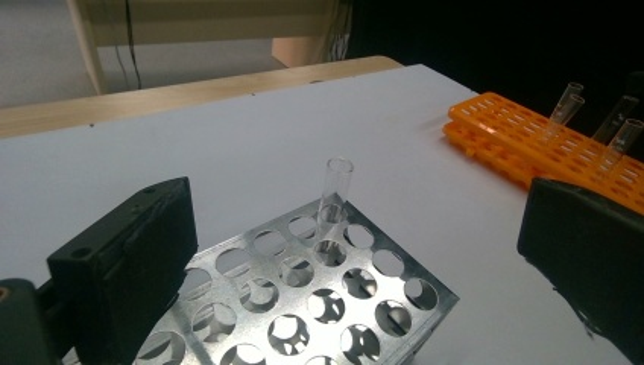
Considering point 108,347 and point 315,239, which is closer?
point 108,347

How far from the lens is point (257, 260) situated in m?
0.172

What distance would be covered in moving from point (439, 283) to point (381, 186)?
0.598 ft

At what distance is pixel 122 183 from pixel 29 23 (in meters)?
2.795

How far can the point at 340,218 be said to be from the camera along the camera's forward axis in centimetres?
20.6

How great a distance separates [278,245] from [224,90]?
38.1cm

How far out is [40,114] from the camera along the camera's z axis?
0.383 meters

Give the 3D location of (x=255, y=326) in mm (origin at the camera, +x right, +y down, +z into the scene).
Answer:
(-29, 65, 147)

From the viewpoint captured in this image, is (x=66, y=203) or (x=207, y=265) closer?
(x=207, y=265)

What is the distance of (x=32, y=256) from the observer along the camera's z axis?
0.756ft

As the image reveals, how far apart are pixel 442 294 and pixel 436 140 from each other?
1.031 ft

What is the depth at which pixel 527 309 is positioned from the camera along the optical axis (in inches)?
10.41

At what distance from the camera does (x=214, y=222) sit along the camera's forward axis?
0.920ft

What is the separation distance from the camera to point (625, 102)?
36.6 cm

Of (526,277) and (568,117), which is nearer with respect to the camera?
(526,277)

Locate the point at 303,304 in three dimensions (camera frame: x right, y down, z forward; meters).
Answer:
(-0.008, 0.059, 0.158)

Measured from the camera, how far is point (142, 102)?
1.438 feet

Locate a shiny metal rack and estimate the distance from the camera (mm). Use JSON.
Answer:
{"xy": [319, 297], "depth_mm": 164}
